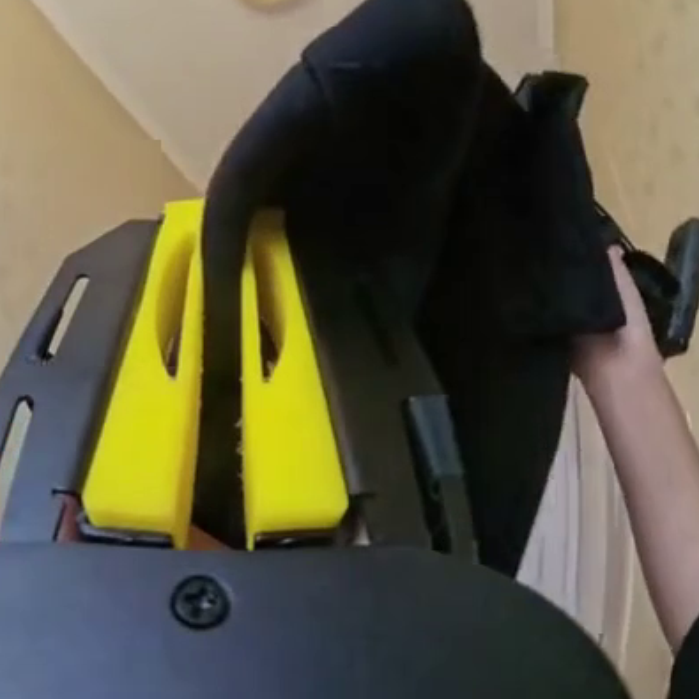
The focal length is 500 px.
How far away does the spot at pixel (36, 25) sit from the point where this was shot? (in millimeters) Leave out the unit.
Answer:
1845
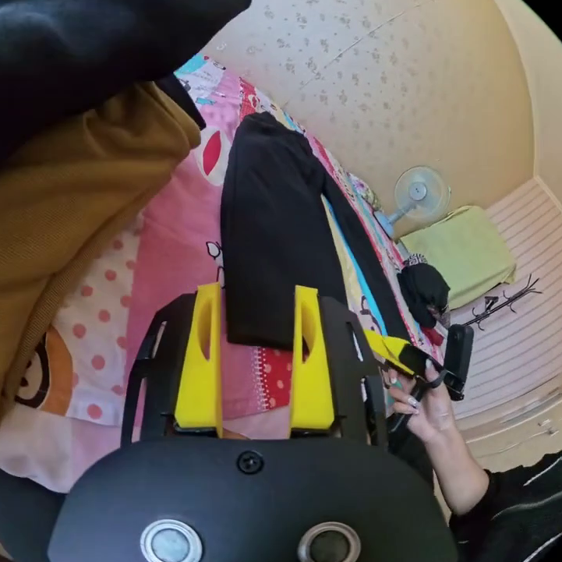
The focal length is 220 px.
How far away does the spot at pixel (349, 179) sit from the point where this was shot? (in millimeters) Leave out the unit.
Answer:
1841
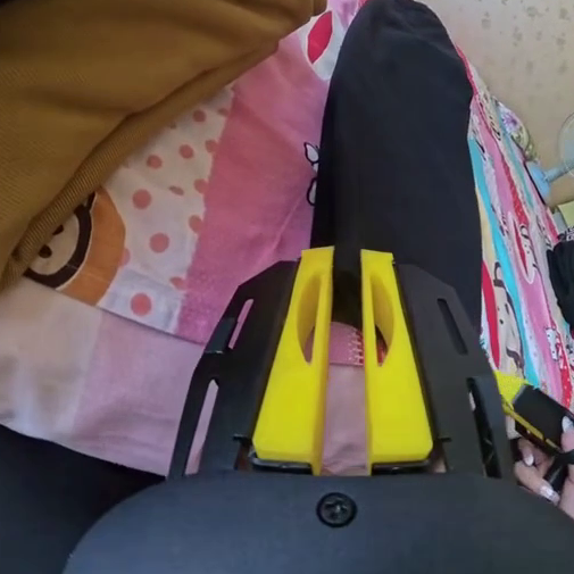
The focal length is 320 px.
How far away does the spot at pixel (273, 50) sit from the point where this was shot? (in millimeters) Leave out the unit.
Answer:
238
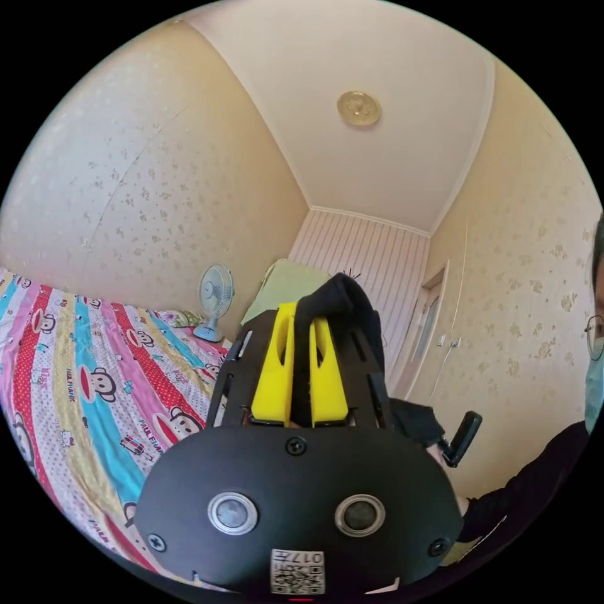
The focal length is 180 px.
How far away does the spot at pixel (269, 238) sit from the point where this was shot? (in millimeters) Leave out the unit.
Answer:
2703
